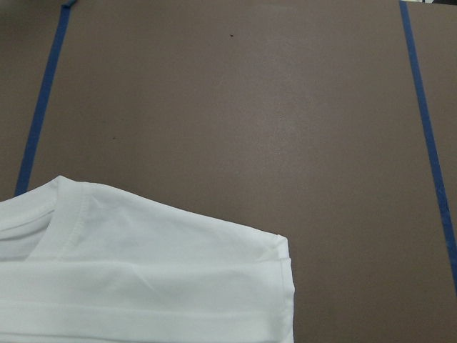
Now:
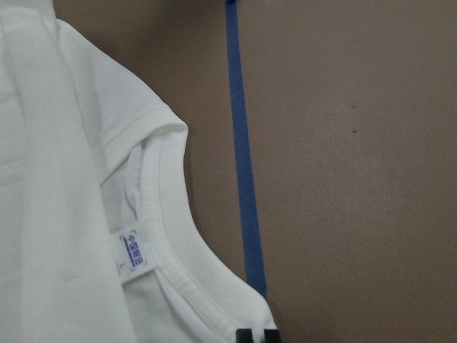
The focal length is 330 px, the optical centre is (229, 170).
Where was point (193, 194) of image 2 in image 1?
out of view
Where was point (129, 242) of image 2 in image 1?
out of view
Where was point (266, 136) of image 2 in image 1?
[53, 130]
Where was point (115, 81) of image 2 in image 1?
out of view
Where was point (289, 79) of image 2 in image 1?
[87, 88]
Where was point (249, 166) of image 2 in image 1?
[34, 151]
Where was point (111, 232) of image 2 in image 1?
out of view
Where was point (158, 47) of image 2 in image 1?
out of view
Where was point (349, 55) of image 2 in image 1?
[137, 76]
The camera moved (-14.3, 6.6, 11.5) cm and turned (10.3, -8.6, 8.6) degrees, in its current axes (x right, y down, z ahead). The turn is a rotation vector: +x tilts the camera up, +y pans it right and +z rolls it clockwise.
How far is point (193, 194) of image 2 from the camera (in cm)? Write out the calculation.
Match in image 1: out of view, so can't triangulate
Estimated depth ≈ 20.6 cm
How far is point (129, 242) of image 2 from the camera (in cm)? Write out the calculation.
Match in image 1: out of view, so can't triangulate
Estimated depth ≈ 19.3 cm
